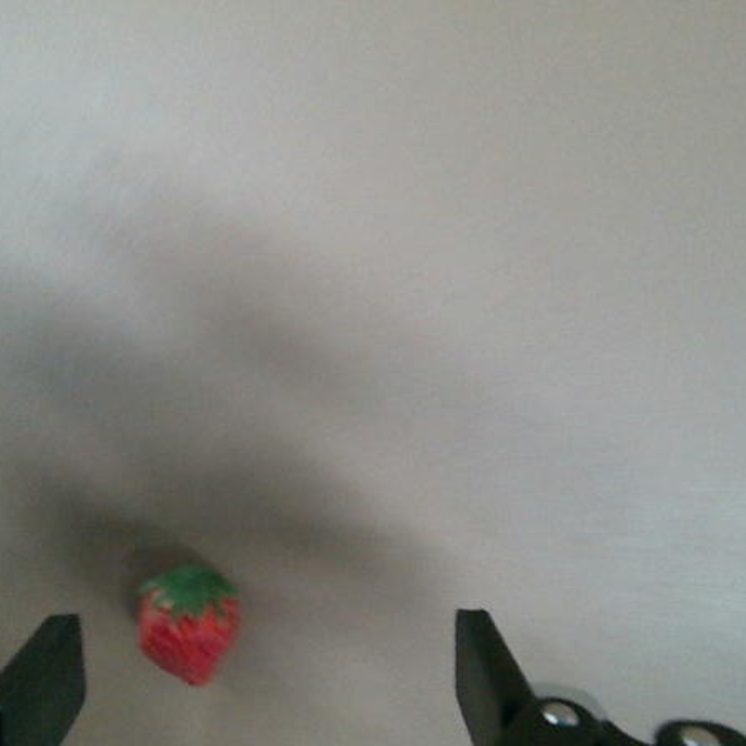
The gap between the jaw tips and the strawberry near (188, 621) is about 5 centimetres.
